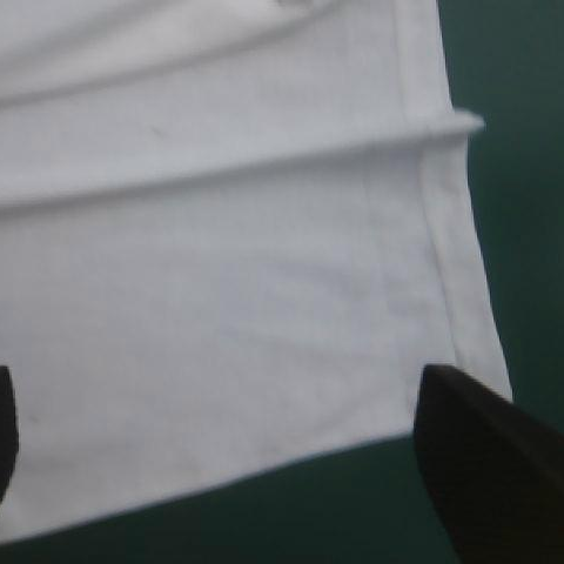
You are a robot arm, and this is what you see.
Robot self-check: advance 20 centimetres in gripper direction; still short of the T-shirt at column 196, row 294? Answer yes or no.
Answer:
No
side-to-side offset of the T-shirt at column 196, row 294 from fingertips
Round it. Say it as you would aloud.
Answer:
One centimetre to the left
